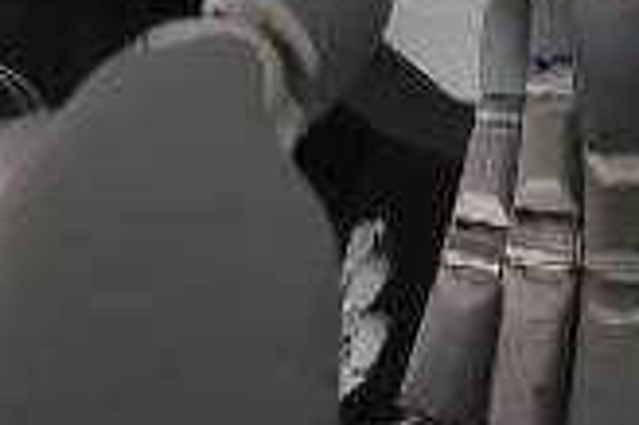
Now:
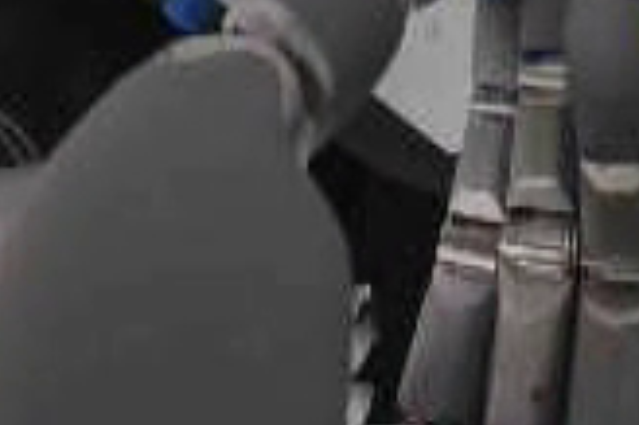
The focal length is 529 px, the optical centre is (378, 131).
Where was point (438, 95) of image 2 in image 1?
[447, 40]
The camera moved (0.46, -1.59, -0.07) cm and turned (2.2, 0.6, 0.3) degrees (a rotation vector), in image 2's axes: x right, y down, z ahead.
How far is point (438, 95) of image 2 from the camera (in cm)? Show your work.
Same point in image 1: (447, 40)
Lens distortion: too large to triangulate
Depth by eye ≈ 27.3 cm
